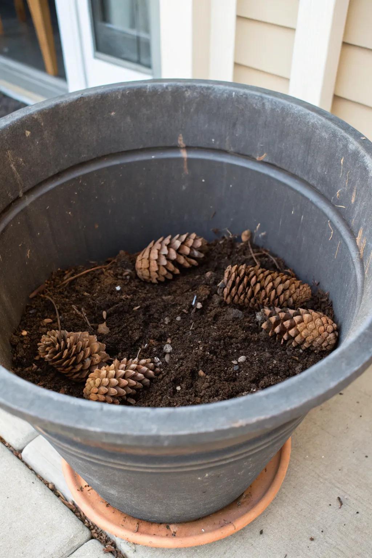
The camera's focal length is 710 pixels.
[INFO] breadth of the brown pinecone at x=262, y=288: 4.3 cm.
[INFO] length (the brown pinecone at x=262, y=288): 9.7 cm.
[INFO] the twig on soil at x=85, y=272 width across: 0.4 cm.
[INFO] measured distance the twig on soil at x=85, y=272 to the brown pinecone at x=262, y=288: 20.5 cm.
